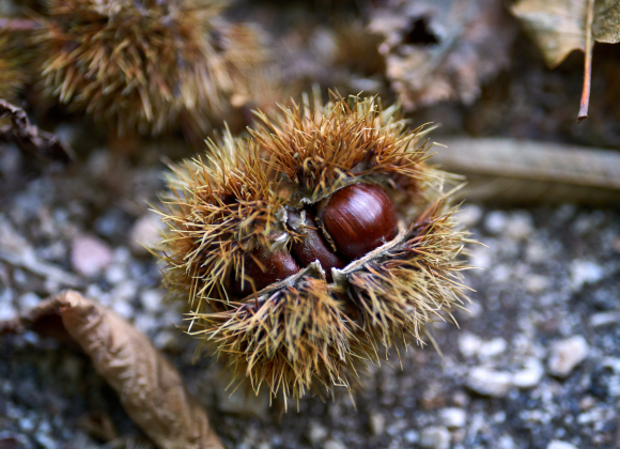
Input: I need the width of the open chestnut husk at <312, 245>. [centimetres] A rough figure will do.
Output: Something like 8 centimetres.
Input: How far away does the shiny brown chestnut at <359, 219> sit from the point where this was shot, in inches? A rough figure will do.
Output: Roughly 6 inches from the viewpoint.
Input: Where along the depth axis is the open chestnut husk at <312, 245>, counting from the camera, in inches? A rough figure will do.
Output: Somewhere near 6 inches.
